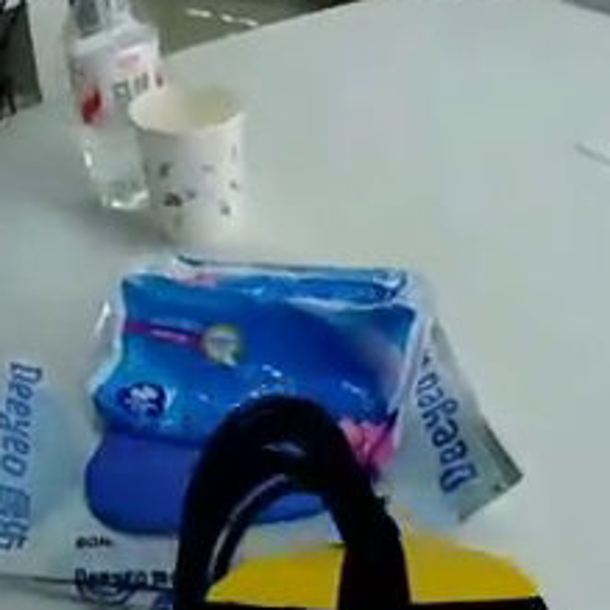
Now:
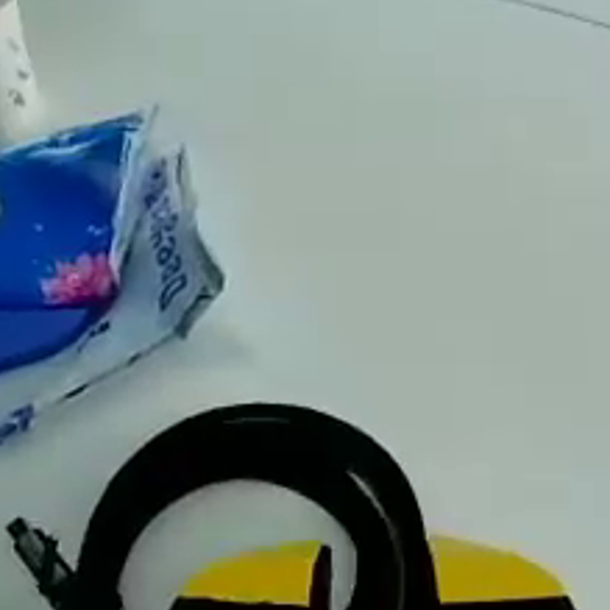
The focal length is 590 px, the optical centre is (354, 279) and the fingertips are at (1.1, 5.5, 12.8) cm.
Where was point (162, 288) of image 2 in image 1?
[443, 471]
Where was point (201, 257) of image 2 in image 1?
[494, 451]
